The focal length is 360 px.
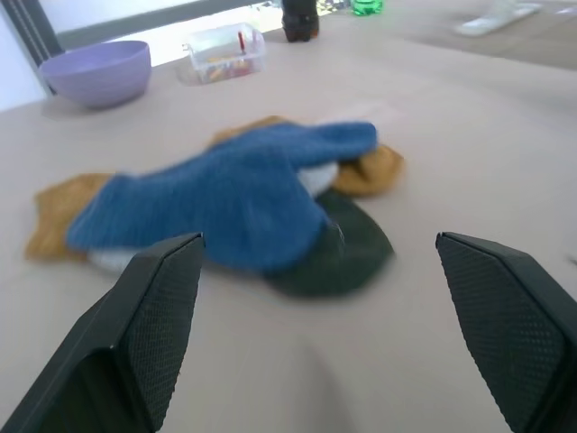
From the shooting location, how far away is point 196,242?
94 millimetres

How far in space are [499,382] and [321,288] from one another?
104 millimetres

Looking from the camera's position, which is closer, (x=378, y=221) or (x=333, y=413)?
(x=333, y=413)

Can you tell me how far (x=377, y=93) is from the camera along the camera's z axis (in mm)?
354

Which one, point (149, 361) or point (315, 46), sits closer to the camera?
point (149, 361)

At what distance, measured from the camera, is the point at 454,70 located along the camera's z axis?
1.246ft

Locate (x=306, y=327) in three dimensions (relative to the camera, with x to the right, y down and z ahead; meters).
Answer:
(0.008, 0.050, 0.159)

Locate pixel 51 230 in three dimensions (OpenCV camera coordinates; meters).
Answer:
(-0.157, 0.009, 0.232)

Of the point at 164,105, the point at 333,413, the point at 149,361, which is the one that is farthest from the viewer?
the point at 164,105

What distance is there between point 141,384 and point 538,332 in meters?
0.071

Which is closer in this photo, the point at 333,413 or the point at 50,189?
the point at 333,413

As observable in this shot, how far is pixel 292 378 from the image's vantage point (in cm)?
14.2

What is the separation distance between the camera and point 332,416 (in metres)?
0.128

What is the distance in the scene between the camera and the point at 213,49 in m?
0.495

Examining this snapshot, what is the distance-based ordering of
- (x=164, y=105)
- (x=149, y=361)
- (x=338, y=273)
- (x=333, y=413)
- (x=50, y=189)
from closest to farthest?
1. (x=149, y=361)
2. (x=333, y=413)
3. (x=338, y=273)
4. (x=50, y=189)
5. (x=164, y=105)

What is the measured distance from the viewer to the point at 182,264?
0.083m

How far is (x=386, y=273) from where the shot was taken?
0.176 metres

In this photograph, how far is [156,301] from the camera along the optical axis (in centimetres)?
6.8

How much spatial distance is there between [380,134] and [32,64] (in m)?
0.629

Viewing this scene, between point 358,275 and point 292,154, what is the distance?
0.085 m

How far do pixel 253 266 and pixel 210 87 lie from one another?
12.59 inches

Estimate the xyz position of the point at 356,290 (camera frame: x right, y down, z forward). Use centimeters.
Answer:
(3.3, 3.6, 17.1)
